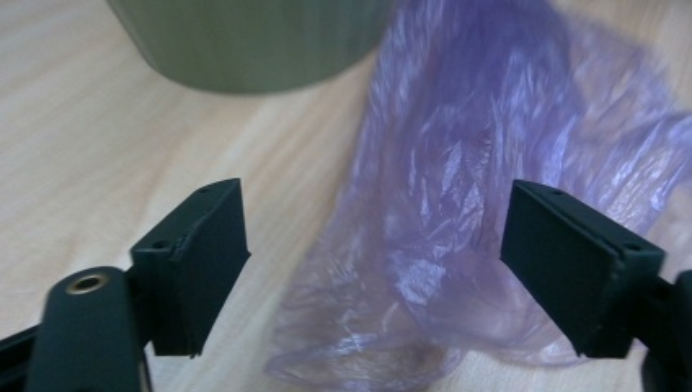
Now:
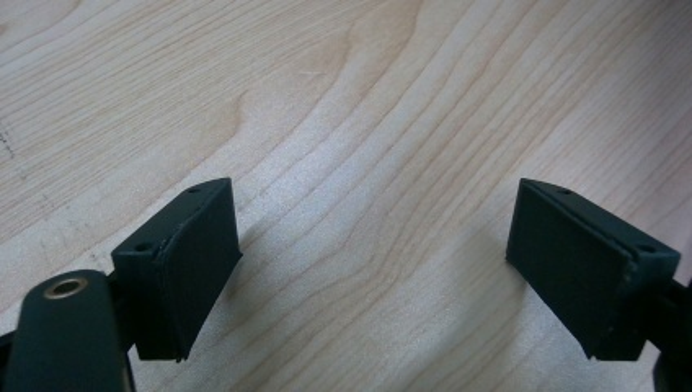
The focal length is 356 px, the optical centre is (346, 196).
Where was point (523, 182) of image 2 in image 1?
on the gripper
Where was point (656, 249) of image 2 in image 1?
on the gripper
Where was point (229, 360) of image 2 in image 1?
out of view
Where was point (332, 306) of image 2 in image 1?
out of view
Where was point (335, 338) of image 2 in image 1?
out of view
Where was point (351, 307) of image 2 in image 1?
out of view
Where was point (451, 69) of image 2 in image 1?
hidden
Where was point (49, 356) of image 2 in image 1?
on the gripper
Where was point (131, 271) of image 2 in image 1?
on the gripper
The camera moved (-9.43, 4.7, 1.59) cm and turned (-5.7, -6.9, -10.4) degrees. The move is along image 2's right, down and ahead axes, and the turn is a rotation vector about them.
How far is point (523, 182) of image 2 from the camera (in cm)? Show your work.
In image 1: it moves with the camera, so can't triangulate
Depth ≈ 8.5 cm
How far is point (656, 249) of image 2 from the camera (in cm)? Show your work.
In image 1: it moves with the camera, so can't triangulate
Depth ≈ 5.6 cm
